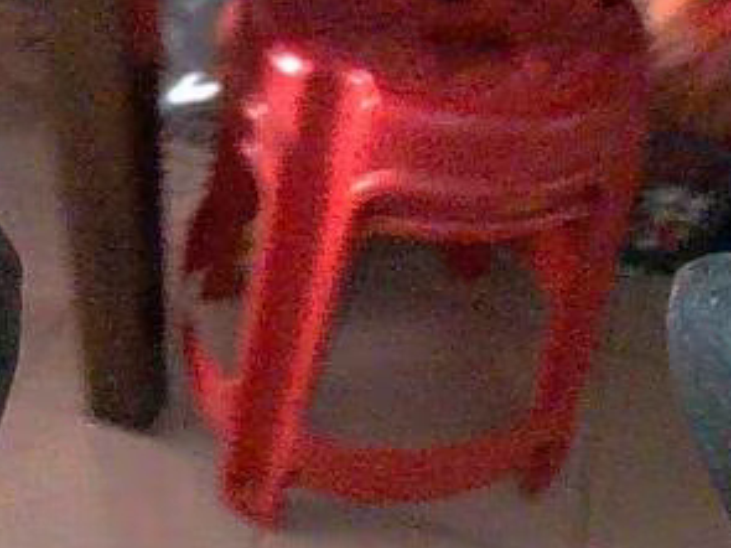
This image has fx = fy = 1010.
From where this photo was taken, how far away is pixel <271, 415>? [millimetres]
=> Somewhere near 790 millimetres.
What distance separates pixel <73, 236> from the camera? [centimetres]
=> About 74.8 centimetres from the camera.
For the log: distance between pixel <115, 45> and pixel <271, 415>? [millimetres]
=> It's about 324 millimetres.
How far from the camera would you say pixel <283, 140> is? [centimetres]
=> Looks like 63.1 centimetres.
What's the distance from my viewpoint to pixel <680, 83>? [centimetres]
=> Close to 101.9 centimetres.
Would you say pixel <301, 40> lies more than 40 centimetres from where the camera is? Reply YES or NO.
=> YES.
